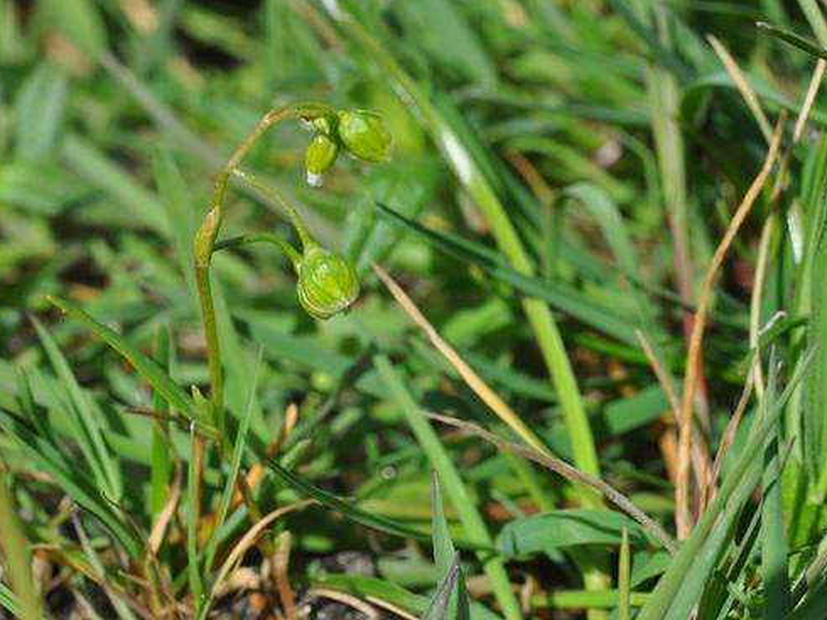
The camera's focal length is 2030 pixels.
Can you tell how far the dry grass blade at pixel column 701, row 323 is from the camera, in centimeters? 15.8 cm
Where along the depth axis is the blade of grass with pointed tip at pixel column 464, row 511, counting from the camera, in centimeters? 15.7 cm
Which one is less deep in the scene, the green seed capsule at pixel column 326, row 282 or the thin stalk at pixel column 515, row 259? the green seed capsule
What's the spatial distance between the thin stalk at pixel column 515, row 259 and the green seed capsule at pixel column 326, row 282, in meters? 0.036 m
